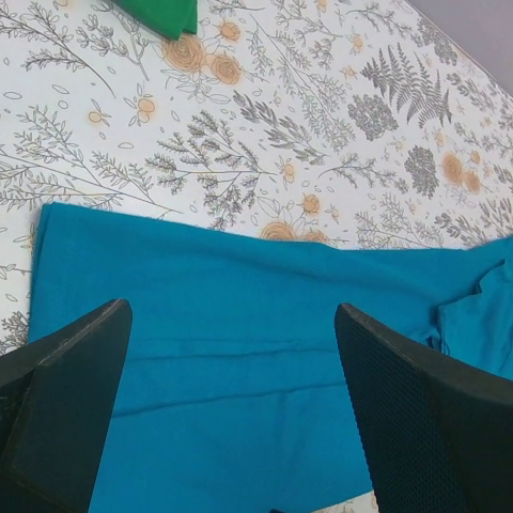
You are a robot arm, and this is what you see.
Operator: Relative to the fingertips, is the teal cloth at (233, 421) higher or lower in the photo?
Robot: Lower
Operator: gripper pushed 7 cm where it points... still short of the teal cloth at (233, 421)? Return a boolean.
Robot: False
